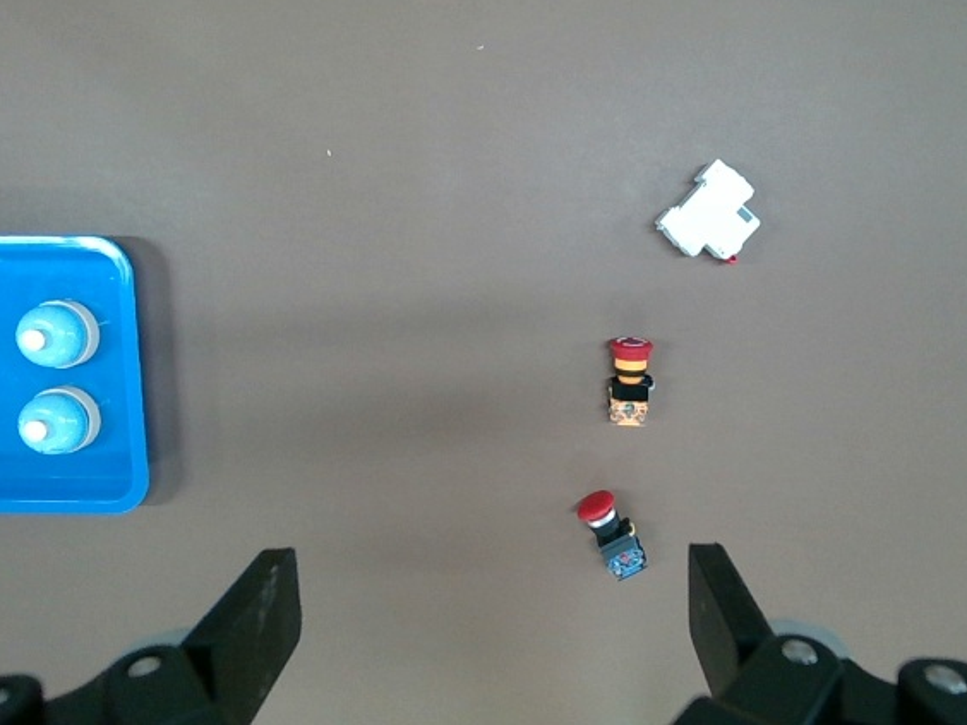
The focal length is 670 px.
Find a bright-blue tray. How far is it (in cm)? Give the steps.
Position in the image: (100, 477)
Edge pixels: (66, 237), (66, 511)
Apparent size = 511 - 237 = 274 px
True size ~ 26.4 cm
Distance from the camera = focal length * true size / apparent size = 670 * 26.4 / 274 = 64.6 cm
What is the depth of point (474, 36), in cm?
59.0
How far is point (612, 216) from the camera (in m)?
0.609
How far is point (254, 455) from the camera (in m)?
0.648
